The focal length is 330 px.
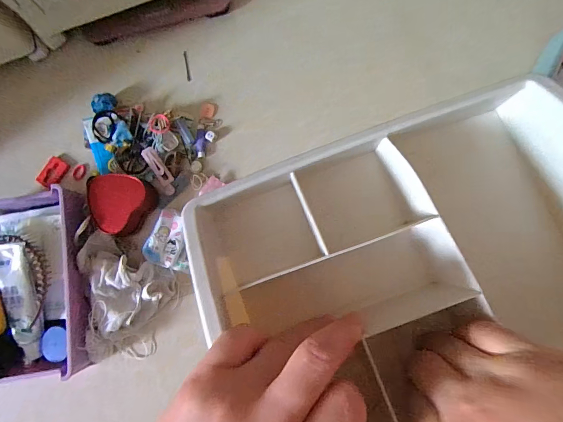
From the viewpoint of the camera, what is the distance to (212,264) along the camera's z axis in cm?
21.3

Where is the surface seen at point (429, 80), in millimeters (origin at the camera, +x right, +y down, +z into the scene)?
(240, -213, 539)

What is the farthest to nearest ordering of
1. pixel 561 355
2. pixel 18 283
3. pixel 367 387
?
pixel 18 283
pixel 367 387
pixel 561 355

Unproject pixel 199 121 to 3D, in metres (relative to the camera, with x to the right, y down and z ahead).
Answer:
(-0.133, -0.144, 0.525)

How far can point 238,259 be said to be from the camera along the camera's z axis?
271 mm

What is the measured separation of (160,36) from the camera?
554 mm

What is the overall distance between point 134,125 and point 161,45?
0.518ft

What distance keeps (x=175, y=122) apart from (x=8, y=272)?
0.310 metres

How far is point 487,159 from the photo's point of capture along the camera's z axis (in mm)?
269

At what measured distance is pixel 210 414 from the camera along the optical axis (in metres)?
0.152

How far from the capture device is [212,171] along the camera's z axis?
0.516 meters

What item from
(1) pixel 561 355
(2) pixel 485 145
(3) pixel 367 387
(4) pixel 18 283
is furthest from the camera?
(4) pixel 18 283

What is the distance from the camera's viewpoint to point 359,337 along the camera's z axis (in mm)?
187

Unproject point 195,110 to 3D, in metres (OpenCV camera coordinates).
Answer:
(-0.140, -0.164, 0.528)

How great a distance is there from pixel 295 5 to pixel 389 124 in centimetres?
44.4

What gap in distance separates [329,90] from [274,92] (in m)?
0.091

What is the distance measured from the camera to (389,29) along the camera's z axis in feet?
1.893

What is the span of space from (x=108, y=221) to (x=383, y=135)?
415 millimetres

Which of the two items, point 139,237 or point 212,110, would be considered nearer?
point 139,237

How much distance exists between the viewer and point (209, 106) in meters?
0.534

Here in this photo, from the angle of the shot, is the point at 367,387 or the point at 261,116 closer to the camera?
the point at 367,387

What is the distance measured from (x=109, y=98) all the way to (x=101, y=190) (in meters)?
0.164

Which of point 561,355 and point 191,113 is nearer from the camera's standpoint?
point 561,355
